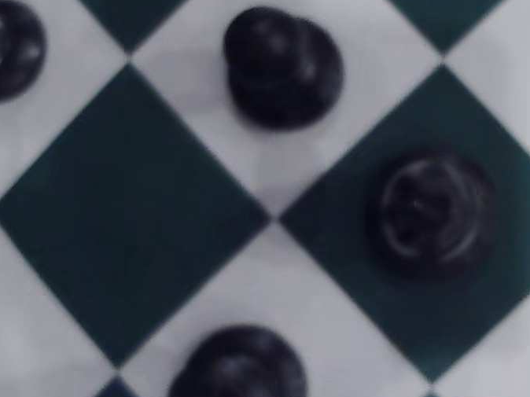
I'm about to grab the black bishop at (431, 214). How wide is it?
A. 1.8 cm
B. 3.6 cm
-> A
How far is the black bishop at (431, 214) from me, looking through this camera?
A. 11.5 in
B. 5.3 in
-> B
